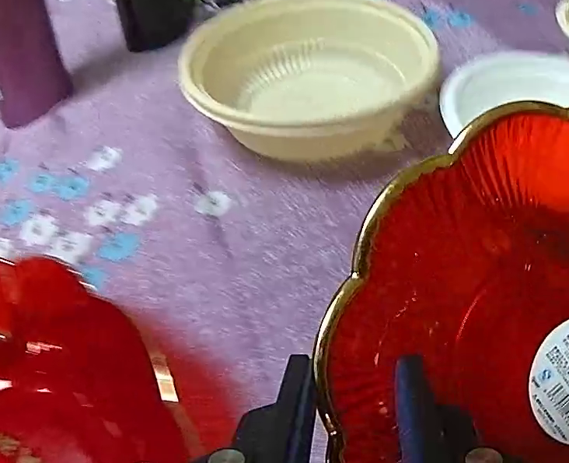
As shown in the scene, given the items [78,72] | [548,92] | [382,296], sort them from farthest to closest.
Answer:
[78,72]
[548,92]
[382,296]

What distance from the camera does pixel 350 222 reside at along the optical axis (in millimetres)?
232

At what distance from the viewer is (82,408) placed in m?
0.180

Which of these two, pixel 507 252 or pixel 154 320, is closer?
pixel 507 252

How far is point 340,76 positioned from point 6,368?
26.5cm

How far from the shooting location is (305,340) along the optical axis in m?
0.195

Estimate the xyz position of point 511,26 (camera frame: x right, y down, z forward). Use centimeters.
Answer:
(19.1, -18.2, 35.6)

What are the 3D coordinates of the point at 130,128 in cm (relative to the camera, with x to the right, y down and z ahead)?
(-10.3, -6.7, 30.0)

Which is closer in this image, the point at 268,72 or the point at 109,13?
the point at 268,72

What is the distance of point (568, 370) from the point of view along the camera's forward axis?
13.3 centimetres

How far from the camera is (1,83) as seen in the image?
0.292 meters

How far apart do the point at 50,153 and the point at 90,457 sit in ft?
0.673

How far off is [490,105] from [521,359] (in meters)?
0.152

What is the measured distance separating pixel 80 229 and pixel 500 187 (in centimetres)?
21.2

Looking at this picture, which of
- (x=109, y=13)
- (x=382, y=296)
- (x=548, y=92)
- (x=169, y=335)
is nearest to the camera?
(x=382, y=296)

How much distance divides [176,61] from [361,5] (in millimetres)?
147

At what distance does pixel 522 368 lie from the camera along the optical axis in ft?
0.449

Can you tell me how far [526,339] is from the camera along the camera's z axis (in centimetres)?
13.9

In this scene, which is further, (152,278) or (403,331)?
(152,278)

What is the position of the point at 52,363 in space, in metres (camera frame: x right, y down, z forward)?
(-0.103, 0.056, 0.186)

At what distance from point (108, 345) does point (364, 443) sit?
10.1 cm

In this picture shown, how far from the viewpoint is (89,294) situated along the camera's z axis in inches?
6.57

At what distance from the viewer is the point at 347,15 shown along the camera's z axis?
298 mm
